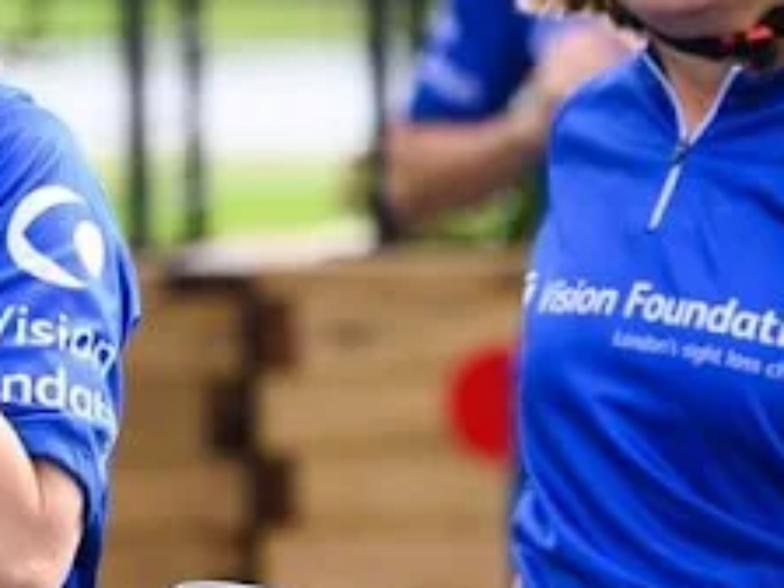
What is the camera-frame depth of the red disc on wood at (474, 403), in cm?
1472.9
